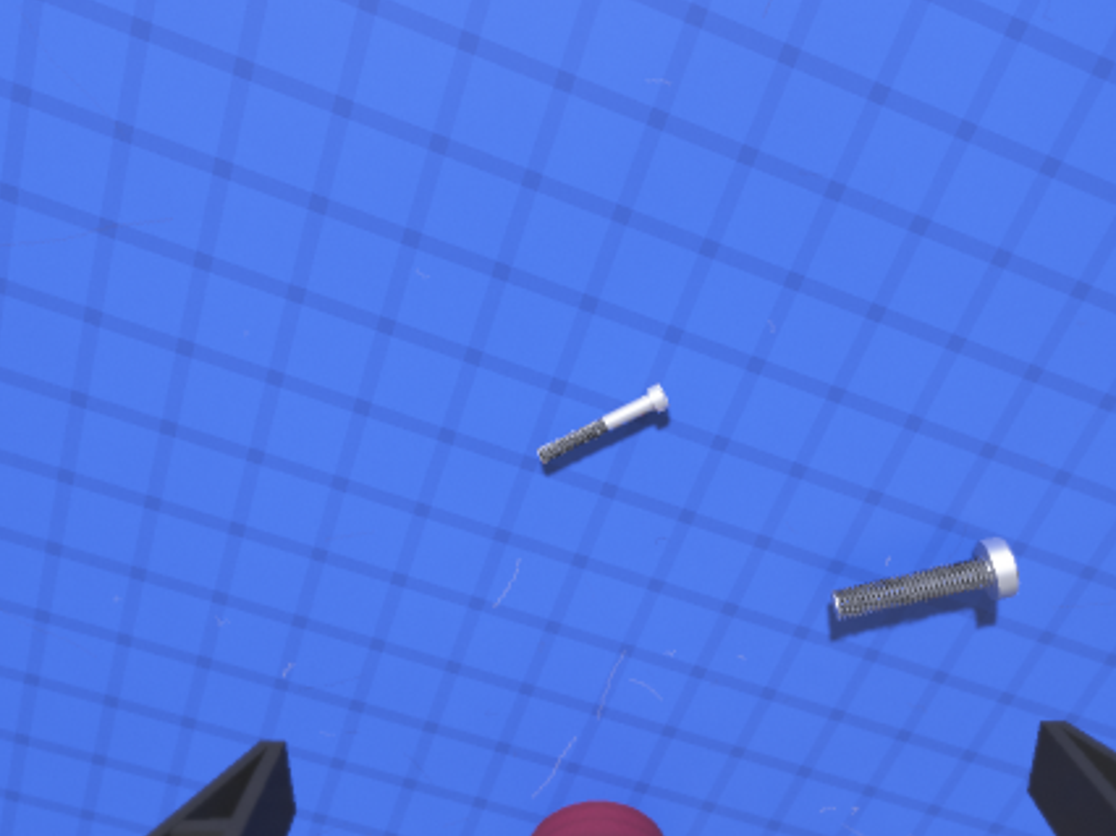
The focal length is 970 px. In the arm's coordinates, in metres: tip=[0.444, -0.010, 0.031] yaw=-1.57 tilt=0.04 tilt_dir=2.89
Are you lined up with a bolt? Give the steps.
Bolt: pixel (606, 423)
Spot straight below the gripper: (630, 492)
Gap right in the image ≈ -0.005 m
Gap up in the image ≈ 0.014 m
Image right, in the arm's axes = (cos(yaw), sin(yaw)) = (cos(-1.57), sin(-1.57)) = (0.001, -1.000)
Image up, in the arm's axes = (-sin(yaw), cos(yaw)) = (1.000, 0.001)
Move = gap right · image right + gap up · image up = -0.005 · (0.001, -1.000) + 0.014 · (1.000, 0.001) = (0.014, 0.005) m
New position = tip + move = (0.444, -0.010) + (0.014, 0.005) = (0.458, -0.005) m
Length of the move = √(0.014² + 0.005²) = 0.015 m
Lined up (within 0.02 m)? 0.015 < 0.02, so yes
